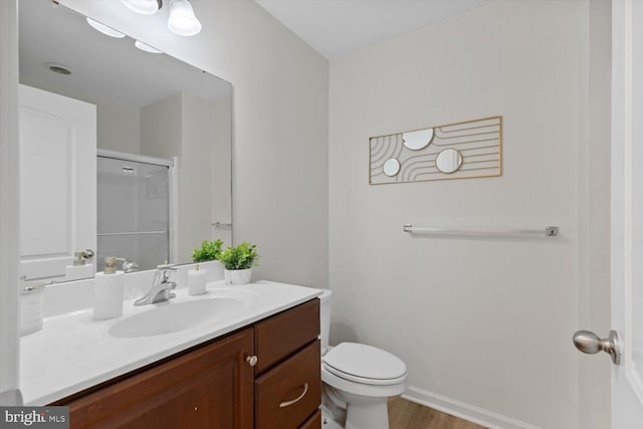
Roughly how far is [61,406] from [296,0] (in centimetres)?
195

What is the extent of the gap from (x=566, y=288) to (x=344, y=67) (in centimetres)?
198

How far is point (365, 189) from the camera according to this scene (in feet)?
6.94

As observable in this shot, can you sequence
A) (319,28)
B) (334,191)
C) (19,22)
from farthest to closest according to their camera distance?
(334,191)
(319,28)
(19,22)

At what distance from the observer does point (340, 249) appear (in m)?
2.23

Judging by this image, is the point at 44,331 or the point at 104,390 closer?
the point at 104,390

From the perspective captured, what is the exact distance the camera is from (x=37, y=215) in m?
0.89

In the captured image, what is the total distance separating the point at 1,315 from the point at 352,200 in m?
1.96

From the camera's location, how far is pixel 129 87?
1151 mm

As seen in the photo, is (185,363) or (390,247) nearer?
(185,363)

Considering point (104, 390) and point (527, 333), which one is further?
point (527, 333)

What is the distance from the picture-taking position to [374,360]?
1.56m

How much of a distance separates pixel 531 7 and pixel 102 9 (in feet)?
6.61

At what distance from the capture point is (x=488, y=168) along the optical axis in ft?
5.50

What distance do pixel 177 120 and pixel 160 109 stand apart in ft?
0.26

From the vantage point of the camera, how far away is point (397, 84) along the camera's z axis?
1.97 m

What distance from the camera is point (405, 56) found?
194cm

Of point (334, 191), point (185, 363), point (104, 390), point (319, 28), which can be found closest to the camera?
point (104, 390)

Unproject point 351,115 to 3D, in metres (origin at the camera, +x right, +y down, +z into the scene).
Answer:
(0.22, -0.74, 2.17)

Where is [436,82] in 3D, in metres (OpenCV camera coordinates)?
(0.72, -0.83, 1.83)

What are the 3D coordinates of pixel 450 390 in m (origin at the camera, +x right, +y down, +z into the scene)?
(0.79, 1.08, 1.78)

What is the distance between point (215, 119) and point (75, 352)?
113 centimetres

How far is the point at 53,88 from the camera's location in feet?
3.13
